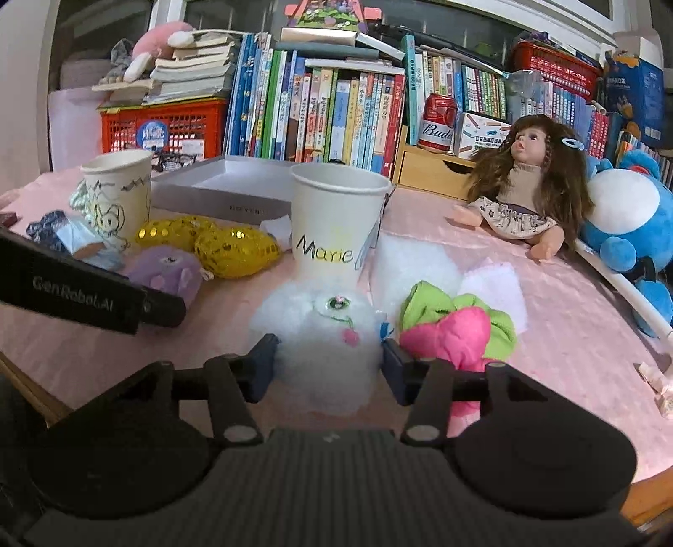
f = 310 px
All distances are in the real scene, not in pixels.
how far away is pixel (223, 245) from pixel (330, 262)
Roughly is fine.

8 centimeters

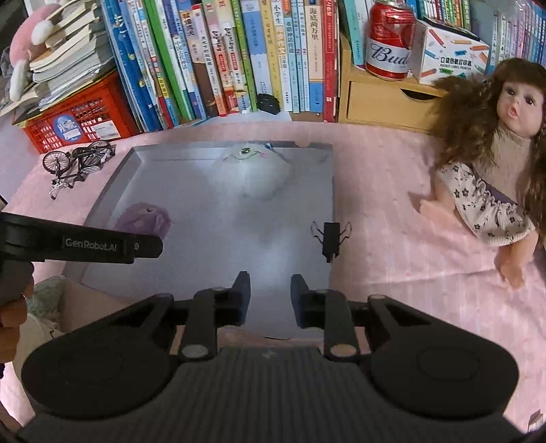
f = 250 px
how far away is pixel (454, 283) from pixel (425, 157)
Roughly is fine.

19 centimeters

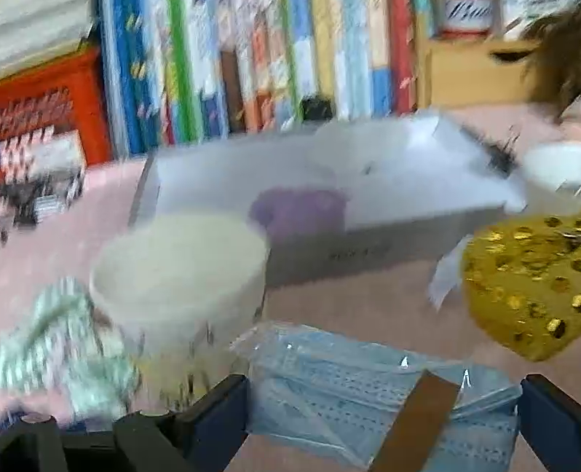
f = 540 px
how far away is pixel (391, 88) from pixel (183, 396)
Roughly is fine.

54 centimeters

